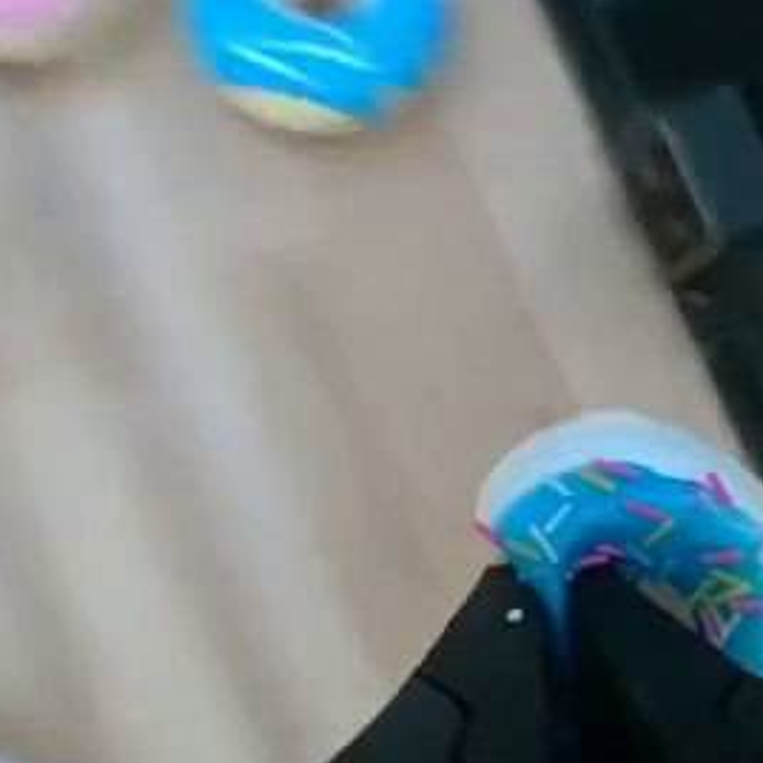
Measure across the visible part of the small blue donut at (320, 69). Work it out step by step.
Real size ≈ 8.2 cm
Opposite edges: (183, 18), (448, 18)
Size in pixels = 448 - 183 = 265 px
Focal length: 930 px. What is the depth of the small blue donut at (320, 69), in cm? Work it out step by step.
Depth = focal length × real size / size in pixels = 930 × 8.2 / 265 = 28.8 cm
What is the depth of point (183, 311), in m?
0.295
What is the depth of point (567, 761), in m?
0.088
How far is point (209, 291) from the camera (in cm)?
29.6
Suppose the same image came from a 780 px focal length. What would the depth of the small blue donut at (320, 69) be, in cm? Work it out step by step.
Depth = focal length × real size / size in pixels = 780 × 8.2 / 265 = 24.1 cm
